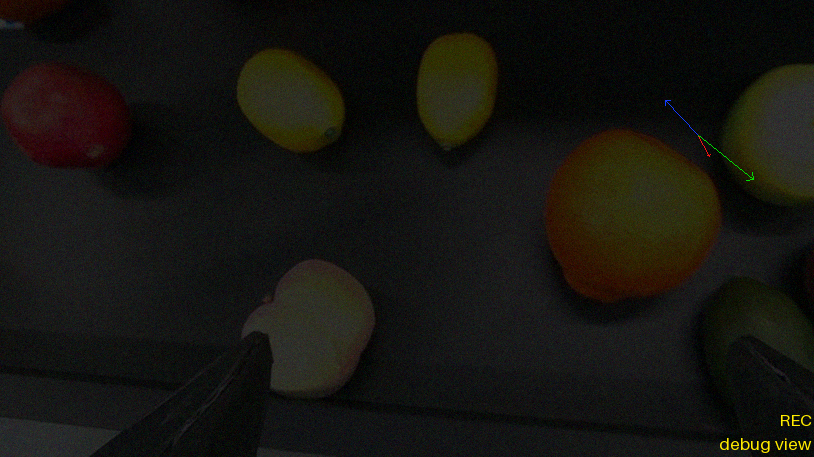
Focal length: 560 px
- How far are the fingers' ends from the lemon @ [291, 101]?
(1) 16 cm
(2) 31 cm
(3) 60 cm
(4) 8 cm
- 2
